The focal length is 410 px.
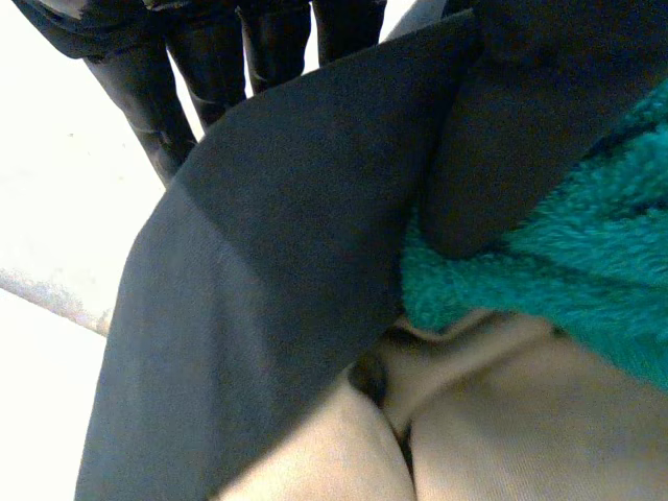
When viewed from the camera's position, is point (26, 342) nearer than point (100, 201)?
Yes

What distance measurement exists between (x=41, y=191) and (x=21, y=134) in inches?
2.34

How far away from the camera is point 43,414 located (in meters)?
0.359

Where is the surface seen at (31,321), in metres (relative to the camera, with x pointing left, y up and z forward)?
(0.305, -0.068, 0.408)

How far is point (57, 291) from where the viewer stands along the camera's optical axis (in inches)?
17.96

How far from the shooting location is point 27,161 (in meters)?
0.423

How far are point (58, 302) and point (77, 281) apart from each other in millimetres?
31

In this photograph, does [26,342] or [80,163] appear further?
[80,163]

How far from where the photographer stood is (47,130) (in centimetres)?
42.4

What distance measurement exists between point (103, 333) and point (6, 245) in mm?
137

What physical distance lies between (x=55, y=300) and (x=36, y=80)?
0.232m

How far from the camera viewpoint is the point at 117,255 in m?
0.469

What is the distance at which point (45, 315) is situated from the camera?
17.01 inches

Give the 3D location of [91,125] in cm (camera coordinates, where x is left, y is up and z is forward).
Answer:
(26.1, 13.8, 43.6)

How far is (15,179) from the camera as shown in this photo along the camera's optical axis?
0.423m

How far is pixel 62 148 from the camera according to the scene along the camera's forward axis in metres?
0.431
